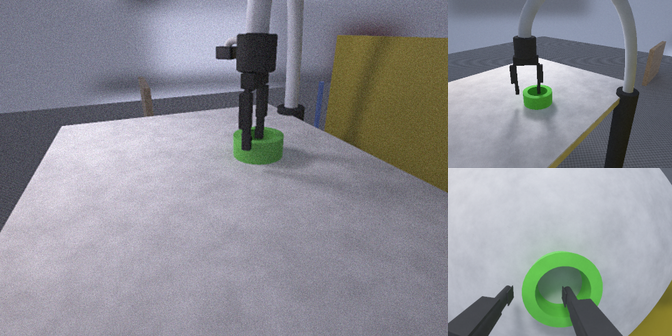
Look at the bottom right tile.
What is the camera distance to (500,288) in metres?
0.197

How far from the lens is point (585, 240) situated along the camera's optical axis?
0.208 meters

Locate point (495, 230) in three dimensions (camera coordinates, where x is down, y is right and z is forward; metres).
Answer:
(-0.036, -0.111, 0.192)

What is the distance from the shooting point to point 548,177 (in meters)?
0.197

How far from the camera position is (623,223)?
215 millimetres

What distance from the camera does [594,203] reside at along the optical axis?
0.681ft

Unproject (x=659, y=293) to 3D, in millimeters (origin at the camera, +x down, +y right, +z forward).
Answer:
(108, 256, 235)

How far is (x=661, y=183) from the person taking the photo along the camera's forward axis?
0.742 ft

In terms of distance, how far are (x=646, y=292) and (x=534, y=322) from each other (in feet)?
0.811

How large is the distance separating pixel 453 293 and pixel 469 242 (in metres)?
0.124

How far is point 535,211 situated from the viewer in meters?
0.198

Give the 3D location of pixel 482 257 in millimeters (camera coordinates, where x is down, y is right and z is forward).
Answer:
(11, -137, 191)

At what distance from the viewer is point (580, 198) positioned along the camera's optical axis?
0.204 m

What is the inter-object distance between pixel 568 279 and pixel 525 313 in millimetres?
100

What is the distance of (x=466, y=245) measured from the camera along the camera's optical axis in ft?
0.612
